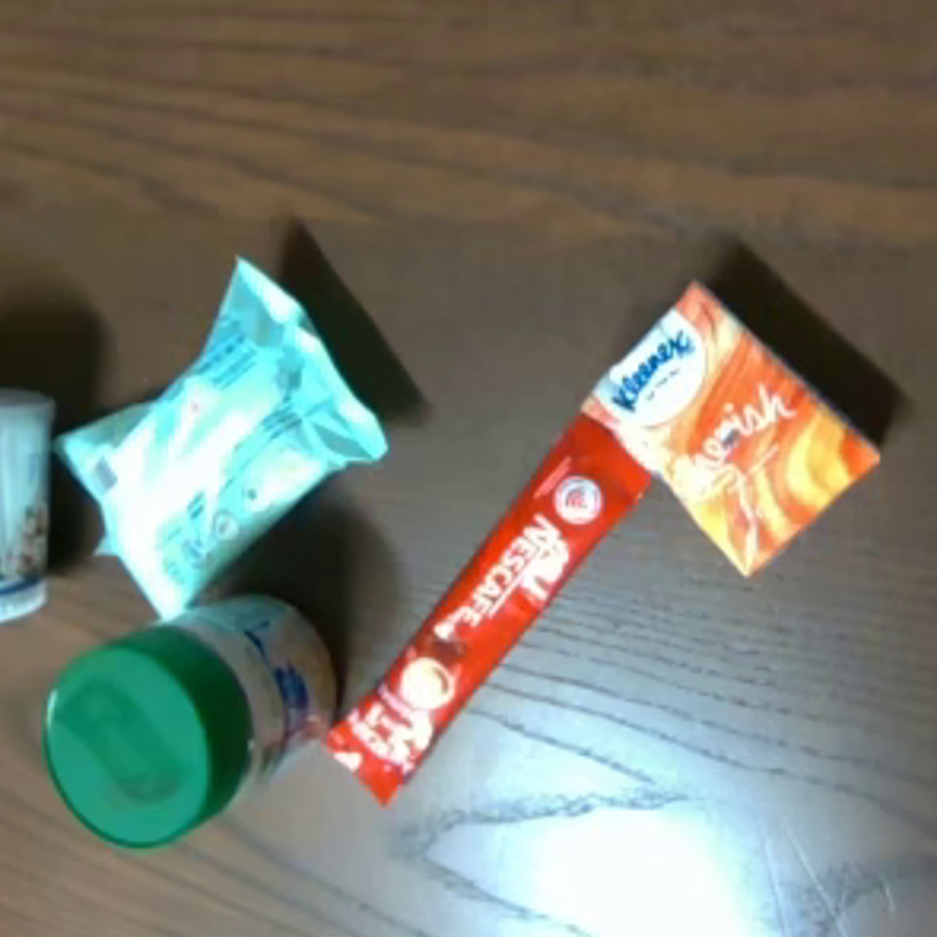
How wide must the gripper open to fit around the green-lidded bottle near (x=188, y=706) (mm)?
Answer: around 60 millimetres
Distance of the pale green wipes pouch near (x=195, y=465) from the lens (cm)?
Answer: around 36.6 centimetres
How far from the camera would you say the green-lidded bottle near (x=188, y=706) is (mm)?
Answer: around 310 millimetres
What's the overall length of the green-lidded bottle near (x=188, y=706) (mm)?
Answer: around 97 millimetres
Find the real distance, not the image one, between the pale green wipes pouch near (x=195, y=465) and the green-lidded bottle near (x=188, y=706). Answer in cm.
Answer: around 9.3 centimetres
